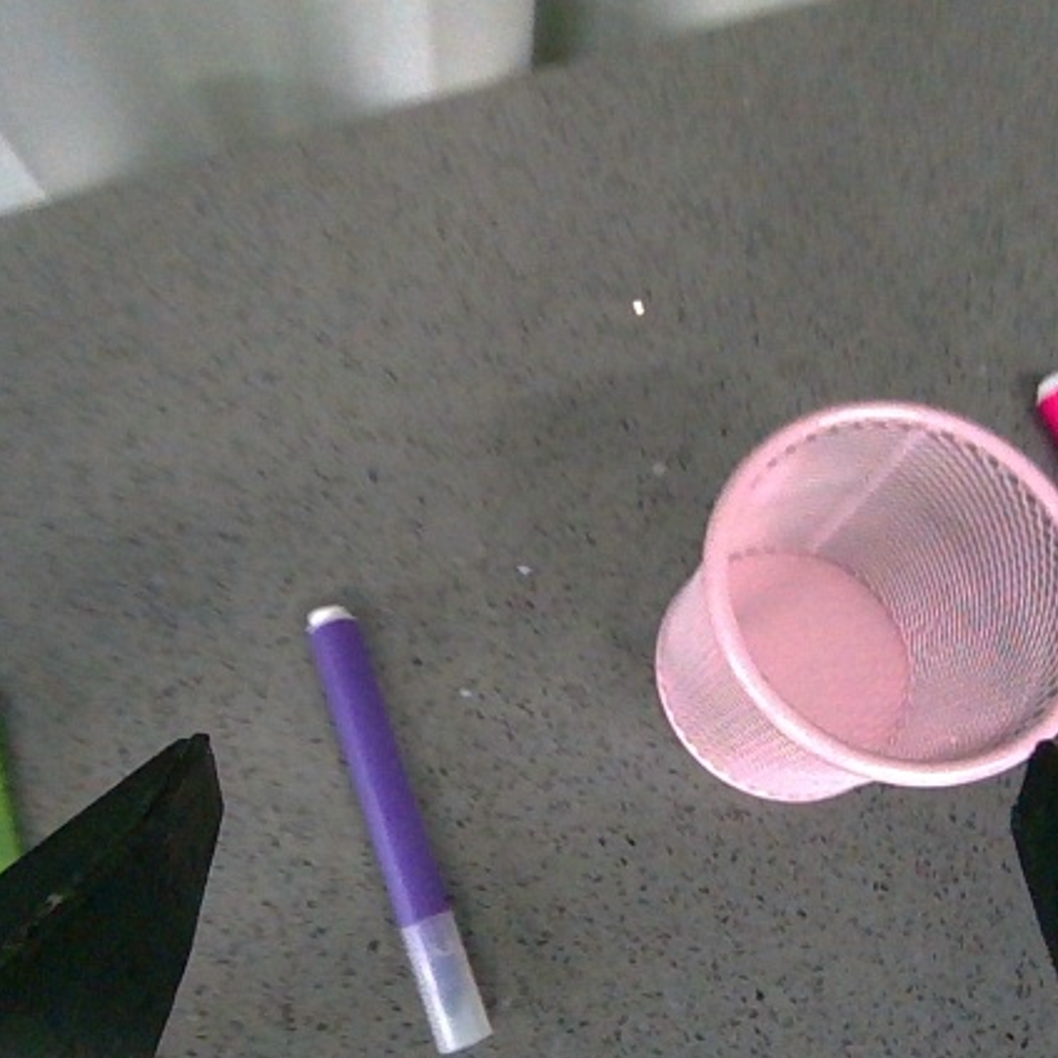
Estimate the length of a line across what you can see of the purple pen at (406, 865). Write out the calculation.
Real size ≈ 13.4 cm
Edges: (322, 607), (466, 1046)
Apparent size = √((466 - 322)² + (1046 - 607)²) = 462 px
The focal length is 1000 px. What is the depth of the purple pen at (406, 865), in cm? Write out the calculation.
Depth = focal length × real size / apparent size = 1000 × 13.4 / 462 = 29.0 cm
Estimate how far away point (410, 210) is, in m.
0.380
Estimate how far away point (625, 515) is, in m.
0.339
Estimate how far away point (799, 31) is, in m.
0.418
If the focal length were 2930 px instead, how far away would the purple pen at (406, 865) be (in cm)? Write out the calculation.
Depth = focal length × real size / apparent size = 2930 × 13.4 / 462 = 85.0 cm
